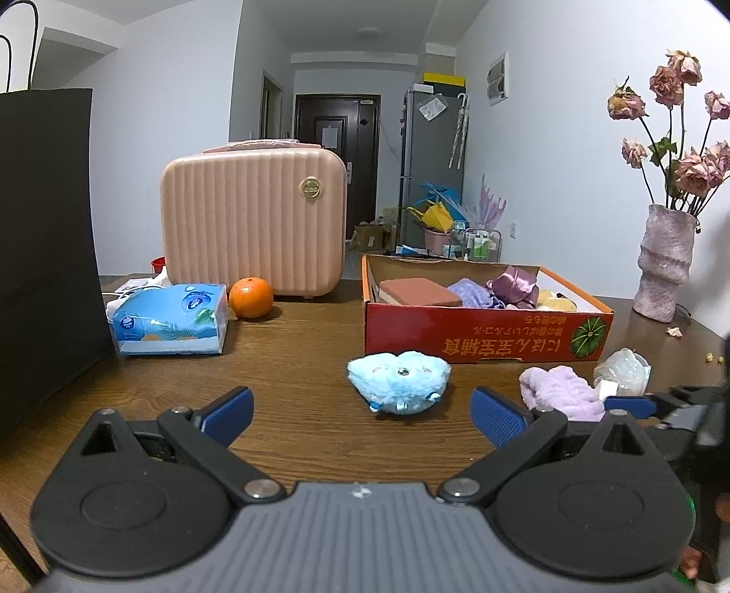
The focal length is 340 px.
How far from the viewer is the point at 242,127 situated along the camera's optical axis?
8.357ft

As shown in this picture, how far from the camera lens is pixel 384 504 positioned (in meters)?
0.06

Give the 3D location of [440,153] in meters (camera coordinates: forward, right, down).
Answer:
(2.751, 0.675, -1.343)

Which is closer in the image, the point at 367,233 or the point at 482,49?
the point at 482,49

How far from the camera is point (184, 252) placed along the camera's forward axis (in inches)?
19.23

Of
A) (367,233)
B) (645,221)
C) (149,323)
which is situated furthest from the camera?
(367,233)

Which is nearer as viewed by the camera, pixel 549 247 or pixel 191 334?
pixel 191 334

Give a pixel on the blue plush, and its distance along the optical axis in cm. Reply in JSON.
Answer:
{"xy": [399, 381], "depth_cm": 27.5}

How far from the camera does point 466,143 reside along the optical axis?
2.69m

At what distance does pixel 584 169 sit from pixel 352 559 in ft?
4.85

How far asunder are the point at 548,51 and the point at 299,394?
72.72 inches

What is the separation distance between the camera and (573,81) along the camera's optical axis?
101.1cm

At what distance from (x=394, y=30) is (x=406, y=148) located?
1640 millimetres

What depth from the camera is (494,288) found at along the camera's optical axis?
44.1 cm

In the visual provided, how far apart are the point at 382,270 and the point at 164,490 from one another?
521 millimetres

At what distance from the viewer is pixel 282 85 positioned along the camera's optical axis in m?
3.43

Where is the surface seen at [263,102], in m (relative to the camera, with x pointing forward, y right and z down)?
(3.053, -1.059, -2.147)

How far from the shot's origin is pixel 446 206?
255.7 cm
